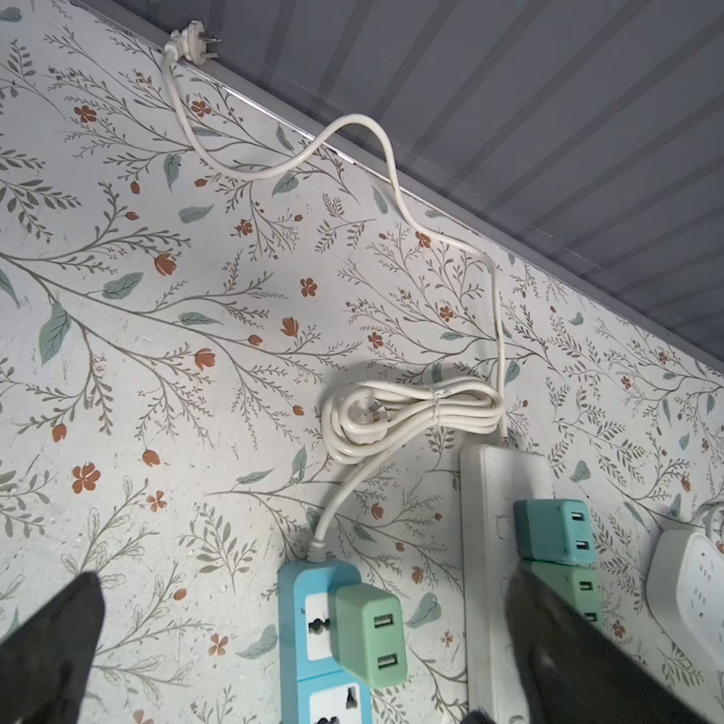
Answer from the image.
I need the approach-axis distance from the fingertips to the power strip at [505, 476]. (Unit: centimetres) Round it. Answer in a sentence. To be level with the power strip at [505, 476], the gripper must still advance 20 centimetres.
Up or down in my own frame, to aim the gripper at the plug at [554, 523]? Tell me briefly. Go down.
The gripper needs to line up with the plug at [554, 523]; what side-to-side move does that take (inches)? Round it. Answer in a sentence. The arm's lateral step to align the jaws with the plug at [554, 523] is 7 inches right.
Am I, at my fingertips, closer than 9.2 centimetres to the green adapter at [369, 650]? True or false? false
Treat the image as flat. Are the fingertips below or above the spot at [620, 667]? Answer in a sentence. In the image, the fingertips are above the spot at [620, 667].
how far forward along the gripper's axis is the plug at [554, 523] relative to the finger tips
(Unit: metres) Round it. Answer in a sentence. Along where the gripper points, the separation between its tips and the plug at [554, 523] is 0.15 metres.
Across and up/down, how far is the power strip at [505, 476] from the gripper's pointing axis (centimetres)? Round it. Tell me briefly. Move 17 centimetres right and 14 centimetres down.
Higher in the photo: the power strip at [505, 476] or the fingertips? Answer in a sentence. The power strip at [505, 476] is higher in the photo.
